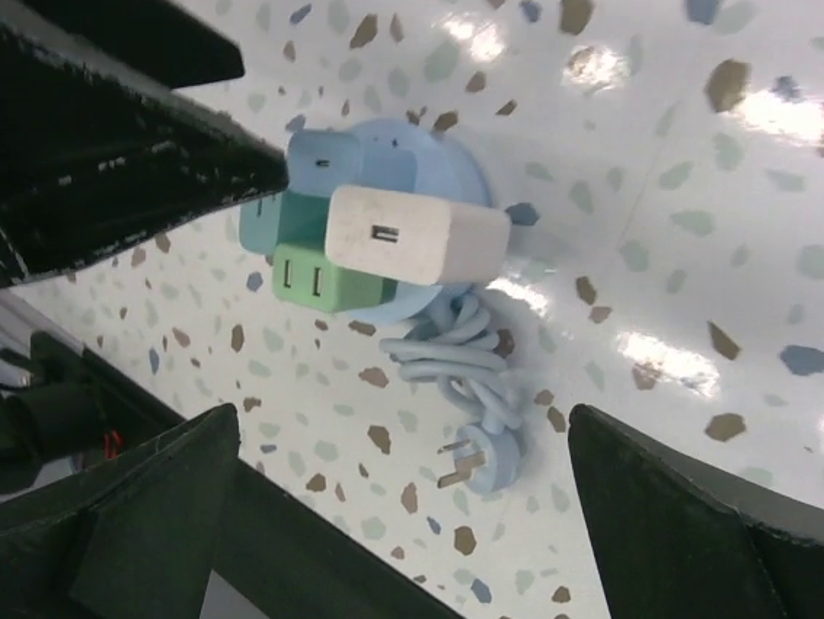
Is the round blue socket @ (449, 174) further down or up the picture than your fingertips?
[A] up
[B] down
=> A
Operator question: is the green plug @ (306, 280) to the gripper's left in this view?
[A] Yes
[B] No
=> A
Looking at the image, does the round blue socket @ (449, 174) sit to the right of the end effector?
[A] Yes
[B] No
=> A
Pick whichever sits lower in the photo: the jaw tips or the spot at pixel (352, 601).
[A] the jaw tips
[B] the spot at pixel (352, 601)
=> B
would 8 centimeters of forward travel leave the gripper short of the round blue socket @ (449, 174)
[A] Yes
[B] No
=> A
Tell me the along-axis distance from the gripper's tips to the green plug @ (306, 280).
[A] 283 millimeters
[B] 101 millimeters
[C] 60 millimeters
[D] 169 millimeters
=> B
